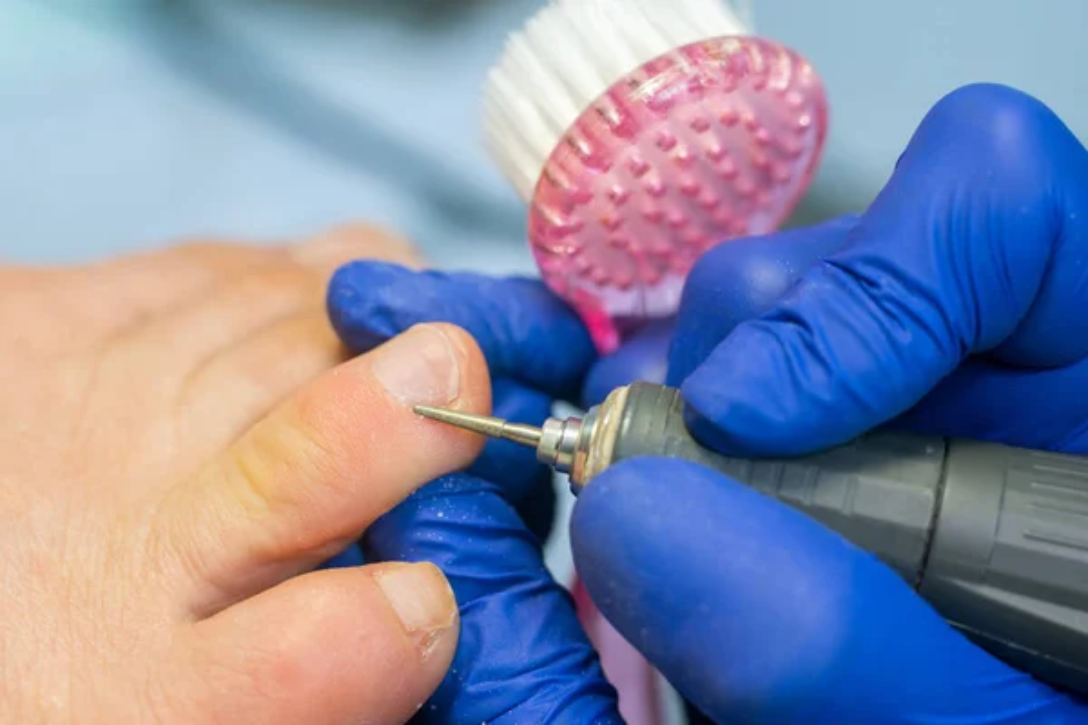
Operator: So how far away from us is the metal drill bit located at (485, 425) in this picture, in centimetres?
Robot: 23.3
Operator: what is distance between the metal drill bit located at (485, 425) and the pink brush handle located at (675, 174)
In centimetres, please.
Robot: 5.4
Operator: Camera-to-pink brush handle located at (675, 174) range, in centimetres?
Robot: 25.1
